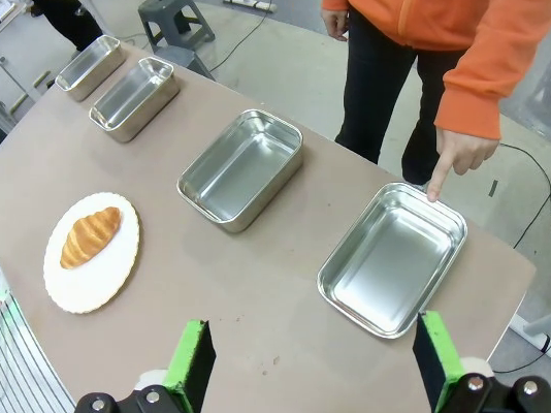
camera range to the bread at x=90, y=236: 0.573 m.
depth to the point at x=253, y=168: 0.600 m.
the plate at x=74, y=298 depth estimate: 0.556 m.
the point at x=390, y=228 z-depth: 0.502 m.
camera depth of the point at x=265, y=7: 2.313 m.
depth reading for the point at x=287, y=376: 0.441 m.
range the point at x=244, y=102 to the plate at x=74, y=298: 0.461 m.
